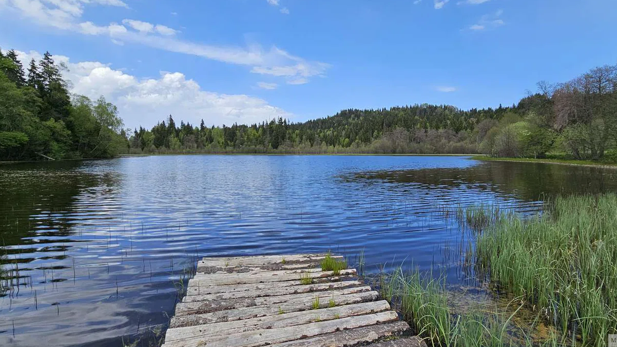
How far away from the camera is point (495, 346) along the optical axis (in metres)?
3.99

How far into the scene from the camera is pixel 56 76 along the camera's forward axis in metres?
73.8

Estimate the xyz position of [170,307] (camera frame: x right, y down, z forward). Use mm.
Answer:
(-2598, 2525, 6299)

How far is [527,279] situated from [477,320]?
235cm

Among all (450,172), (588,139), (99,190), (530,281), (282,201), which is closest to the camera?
(530,281)

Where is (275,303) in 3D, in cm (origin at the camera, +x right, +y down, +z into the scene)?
(-53, 211, 535)

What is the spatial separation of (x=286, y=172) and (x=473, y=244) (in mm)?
33856

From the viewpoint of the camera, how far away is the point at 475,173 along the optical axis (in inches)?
1570

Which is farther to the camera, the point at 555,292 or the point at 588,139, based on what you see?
the point at 588,139

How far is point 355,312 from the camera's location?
16.3 ft

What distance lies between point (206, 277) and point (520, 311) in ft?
19.6

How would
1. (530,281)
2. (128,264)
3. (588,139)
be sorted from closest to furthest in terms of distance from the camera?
1. (530,281)
2. (128,264)
3. (588,139)

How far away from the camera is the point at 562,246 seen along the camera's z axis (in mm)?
7846

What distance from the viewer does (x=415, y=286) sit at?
563 centimetres

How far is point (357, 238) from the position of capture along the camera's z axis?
461 inches

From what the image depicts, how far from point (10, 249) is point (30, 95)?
216 feet

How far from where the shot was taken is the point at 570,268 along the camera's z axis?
7.14m

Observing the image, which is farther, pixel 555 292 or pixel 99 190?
pixel 99 190

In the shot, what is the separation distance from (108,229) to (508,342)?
1343 centimetres

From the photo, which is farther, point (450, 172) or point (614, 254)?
point (450, 172)

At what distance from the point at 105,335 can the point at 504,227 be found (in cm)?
969

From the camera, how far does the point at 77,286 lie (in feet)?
24.3

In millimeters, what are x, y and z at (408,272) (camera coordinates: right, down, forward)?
(2474, 2442, 8003)
